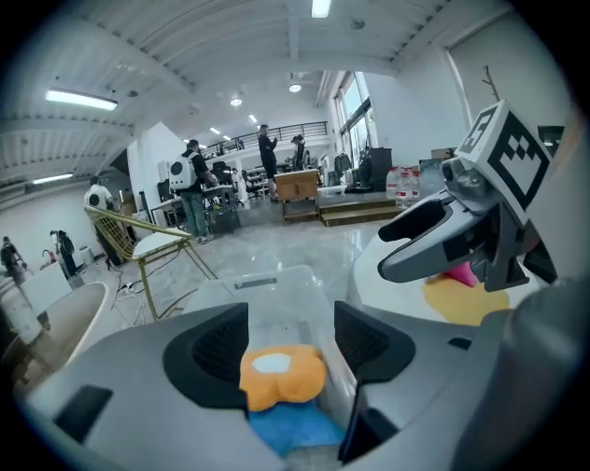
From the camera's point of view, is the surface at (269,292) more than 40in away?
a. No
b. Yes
a
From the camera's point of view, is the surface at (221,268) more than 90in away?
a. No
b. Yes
a
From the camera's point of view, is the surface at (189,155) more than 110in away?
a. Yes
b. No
b
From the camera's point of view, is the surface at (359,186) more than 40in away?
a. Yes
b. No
a
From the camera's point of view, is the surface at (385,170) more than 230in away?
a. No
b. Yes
a
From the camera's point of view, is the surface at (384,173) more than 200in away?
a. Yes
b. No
b
